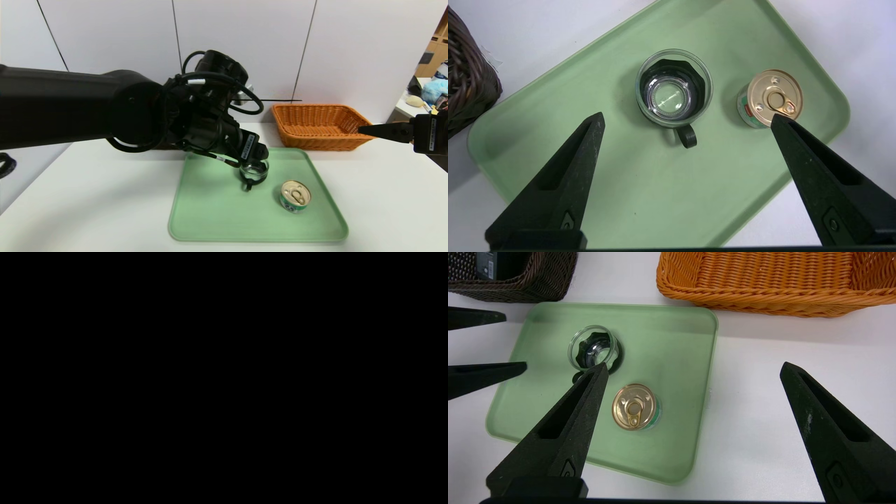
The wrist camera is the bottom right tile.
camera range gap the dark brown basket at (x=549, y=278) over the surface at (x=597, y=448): 0.058 m
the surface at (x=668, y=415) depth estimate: 0.336 m
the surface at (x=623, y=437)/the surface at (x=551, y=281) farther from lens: the surface at (x=551, y=281)
